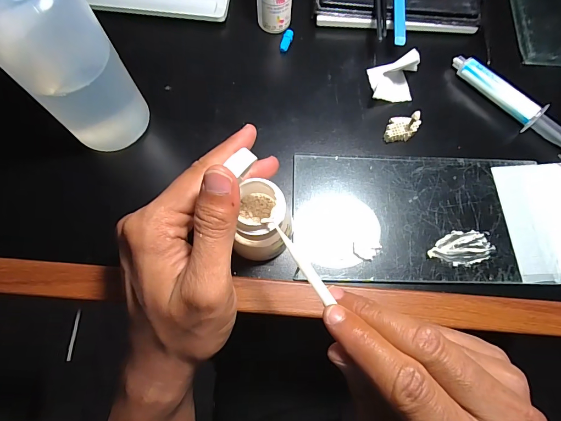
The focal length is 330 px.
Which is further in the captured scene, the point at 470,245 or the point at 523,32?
the point at 523,32

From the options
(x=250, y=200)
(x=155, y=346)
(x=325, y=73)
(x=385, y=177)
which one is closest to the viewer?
(x=155, y=346)

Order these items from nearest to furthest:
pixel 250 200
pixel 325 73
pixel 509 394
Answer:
pixel 509 394 < pixel 250 200 < pixel 325 73

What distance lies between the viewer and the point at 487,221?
252mm

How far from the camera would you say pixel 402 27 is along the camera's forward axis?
0.939 ft

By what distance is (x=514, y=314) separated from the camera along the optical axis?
23.1 cm

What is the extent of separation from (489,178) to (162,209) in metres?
0.249

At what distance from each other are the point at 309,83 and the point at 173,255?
20.0 centimetres

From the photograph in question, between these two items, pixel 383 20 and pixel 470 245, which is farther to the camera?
pixel 383 20

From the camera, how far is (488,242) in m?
0.246

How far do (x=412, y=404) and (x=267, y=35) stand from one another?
306 millimetres

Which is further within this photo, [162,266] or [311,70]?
[311,70]

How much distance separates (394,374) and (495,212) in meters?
0.182

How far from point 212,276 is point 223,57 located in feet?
0.739

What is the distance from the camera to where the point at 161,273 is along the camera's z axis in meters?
0.165

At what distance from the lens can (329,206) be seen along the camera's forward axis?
25.7 centimetres

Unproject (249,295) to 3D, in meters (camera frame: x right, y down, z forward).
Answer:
(-0.022, 0.061, 0.235)

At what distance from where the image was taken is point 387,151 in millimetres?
273

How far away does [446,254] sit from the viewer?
0.243 m

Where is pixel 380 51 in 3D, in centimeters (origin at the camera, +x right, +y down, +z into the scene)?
(9.3, -14.8, 30.7)

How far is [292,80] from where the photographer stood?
11.62 inches

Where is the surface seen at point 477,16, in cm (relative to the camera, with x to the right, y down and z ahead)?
(17.8, -17.5, 29.7)

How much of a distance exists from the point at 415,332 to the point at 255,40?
0.280 metres
